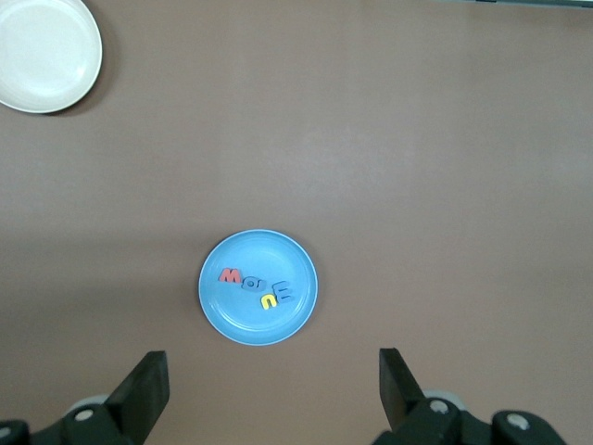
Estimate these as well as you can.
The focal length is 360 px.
- the move from the blue plate located at (258,277) to the red letter located at (229,275) in camera left/right, up/down, forward/back?
a) left 5 centimeters, up 0 centimeters, back 1 centimeter
b) right 5 centimeters, up 0 centimeters, back 1 centimeter
- a) left 5 centimeters, up 0 centimeters, back 1 centimeter
- Given a 40 centimeters finger opening, is the blue plate located at (258,277) too wide?
a) Yes
b) No
- b) No
